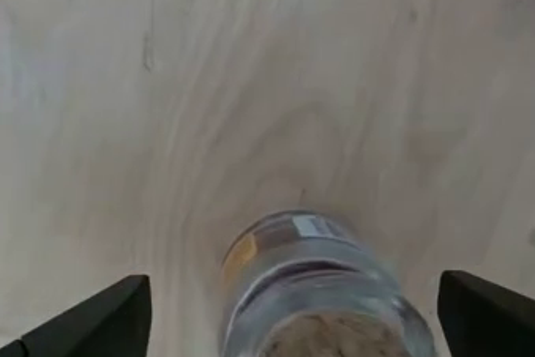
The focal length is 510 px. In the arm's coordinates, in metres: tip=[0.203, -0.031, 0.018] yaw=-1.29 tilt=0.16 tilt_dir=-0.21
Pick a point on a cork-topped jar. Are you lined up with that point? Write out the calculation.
Cork-topped jar: at (327, 335)
Spot straight below the gripper: (291, 288)
Offset right in the picture ≈ 0.002 m
Offset up in the picture ≈ 0.003 m
Picture right, in the arm's axes = (cos(yaw), sin(yaw)) = (cos(-1.29), sin(-1.29)) = (0.277, -0.961)
Picture up, in the arm's axes = (-sin(yaw), cos(yaw)) = (0.961, 0.277)
Move = offset right × picture right + offset up × picture up = 0.002 × (0.277, -0.961) + 0.003 × (0.961, 0.277) = (0.003, -0.001) m
Goal = tip + move = (0.203, -0.031) + (0.003, -0.001) = (0.206, -0.032) m
Length of the move = √(0.003² + (-0.001)²) = 0.003 m
Lined up (within 0.02 m)? 0.003 < 0.02, so yes
